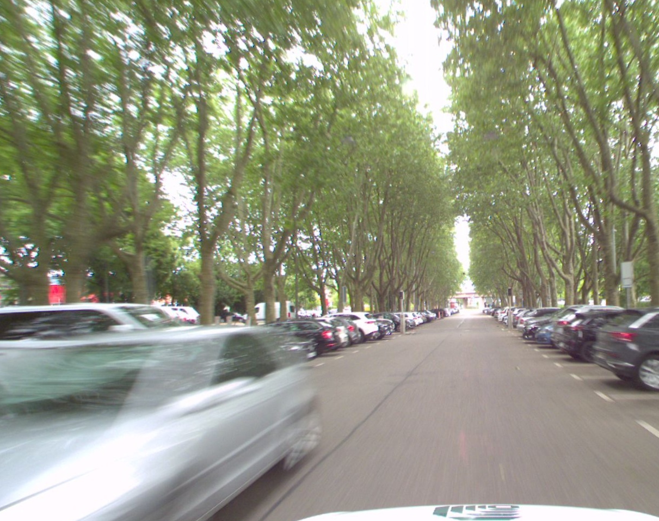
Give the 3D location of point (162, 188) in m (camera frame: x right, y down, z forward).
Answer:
(-4.62, -2.04, 17.53)

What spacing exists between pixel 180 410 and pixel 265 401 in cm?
97

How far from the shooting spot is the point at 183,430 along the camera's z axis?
3.55 m

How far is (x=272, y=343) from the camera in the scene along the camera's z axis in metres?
5.30

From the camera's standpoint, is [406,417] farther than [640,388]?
No

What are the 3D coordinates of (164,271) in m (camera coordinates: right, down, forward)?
(-18.04, 1.37, 68.02)

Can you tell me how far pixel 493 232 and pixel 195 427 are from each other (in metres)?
73.5

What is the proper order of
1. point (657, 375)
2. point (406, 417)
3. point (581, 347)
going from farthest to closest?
1. point (581, 347)
2. point (657, 375)
3. point (406, 417)

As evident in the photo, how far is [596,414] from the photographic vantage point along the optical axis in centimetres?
650

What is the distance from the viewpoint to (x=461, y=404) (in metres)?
7.87

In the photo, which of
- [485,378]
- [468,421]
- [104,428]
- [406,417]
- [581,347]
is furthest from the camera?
[581,347]

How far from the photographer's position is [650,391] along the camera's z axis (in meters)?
7.97

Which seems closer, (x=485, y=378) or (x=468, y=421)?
(x=468, y=421)

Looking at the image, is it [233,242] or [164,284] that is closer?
[233,242]

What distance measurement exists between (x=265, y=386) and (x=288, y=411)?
0.50m

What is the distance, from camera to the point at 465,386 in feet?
31.6

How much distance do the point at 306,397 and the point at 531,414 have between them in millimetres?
3295

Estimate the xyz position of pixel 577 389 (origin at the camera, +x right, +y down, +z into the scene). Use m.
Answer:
(4.35, 2.23, 8.52)

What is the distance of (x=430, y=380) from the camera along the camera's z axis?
35.6 feet

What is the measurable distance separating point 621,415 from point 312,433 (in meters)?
4.11

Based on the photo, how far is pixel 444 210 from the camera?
6602cm

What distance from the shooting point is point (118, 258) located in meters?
32.2

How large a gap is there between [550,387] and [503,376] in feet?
5.81
